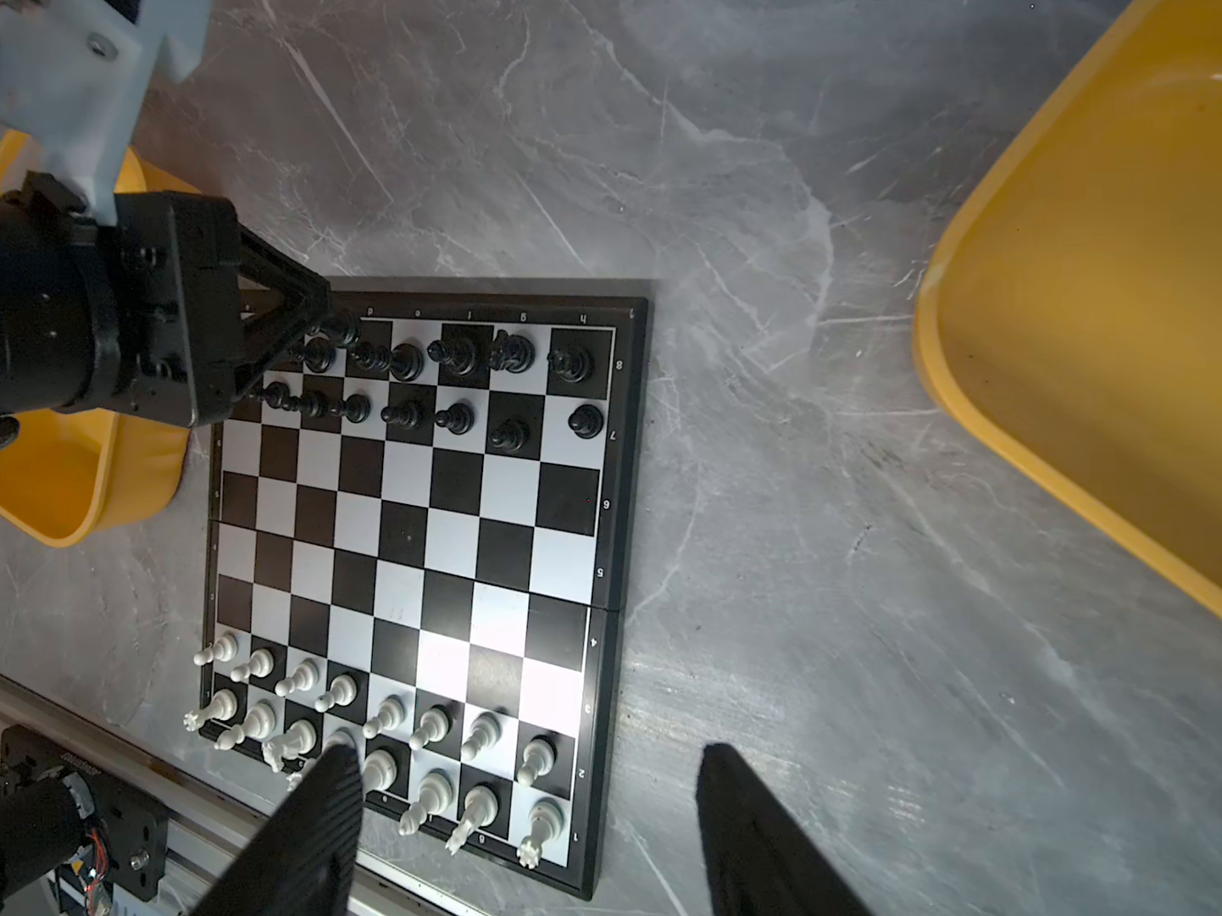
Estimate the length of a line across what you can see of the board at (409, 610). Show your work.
Physical span: about 28.1 cm
Endpoints: (391, 816), (439, 295)
Apparent span = sqrt((439 - 391)^2 + (816 - 295)^2) = 523 px
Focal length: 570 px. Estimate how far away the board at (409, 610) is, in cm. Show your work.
Distance = focal length * physical span / apparent span = 570 * 28.1 / 523 = 30.6 cm
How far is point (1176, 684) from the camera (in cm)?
21.5
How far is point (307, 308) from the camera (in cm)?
25.8
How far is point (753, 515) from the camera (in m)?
0.270
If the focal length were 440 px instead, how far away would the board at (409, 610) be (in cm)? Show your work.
Distance = focal length * physical span / apparent span = 440 * 28.1 / 523 = 23.6 cm
